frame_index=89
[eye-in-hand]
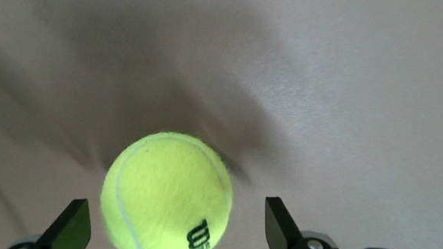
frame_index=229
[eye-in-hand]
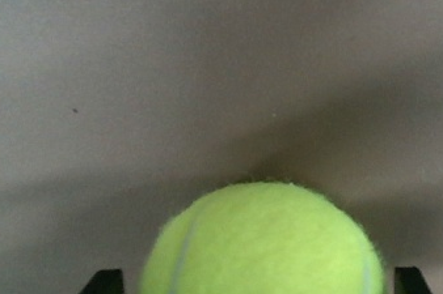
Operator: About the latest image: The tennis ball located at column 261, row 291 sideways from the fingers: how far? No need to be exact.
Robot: 3 mm right
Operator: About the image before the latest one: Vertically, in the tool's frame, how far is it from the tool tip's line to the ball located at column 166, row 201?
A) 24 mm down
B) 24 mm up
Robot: B) 24 mm up
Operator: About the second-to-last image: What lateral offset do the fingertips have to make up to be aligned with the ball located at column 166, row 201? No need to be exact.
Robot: 2 mm left
